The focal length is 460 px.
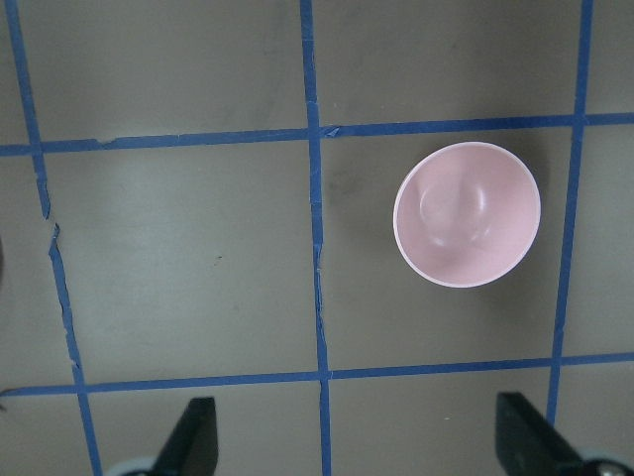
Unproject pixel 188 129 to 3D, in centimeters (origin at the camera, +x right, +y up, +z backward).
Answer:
(-11.2, 9.5, -39.8)

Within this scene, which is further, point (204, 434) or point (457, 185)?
point (457, 185)

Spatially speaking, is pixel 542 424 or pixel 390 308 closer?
pixel 542 424

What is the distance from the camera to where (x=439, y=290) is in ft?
1.45

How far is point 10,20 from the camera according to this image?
37.3 cm

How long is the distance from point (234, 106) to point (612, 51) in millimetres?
327

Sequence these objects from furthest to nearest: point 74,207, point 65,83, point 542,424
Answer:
point 74,207
point 65,83
point 542,424

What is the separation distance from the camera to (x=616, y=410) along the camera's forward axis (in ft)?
1.57

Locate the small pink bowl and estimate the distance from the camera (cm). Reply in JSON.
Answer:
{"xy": [467, 214], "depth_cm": 42.1}

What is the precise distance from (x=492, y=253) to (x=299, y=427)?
0.26 m

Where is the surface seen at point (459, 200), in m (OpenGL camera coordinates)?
(0.128, 0.035, -0.419)

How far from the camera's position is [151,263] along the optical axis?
0.43 m

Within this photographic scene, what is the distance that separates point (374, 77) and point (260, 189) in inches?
5.45

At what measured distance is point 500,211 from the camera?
40.4cm

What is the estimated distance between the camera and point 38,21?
1.227ft

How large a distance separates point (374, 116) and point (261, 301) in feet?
0.66

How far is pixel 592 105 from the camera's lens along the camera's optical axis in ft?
1.32

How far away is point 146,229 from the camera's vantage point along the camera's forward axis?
418mm
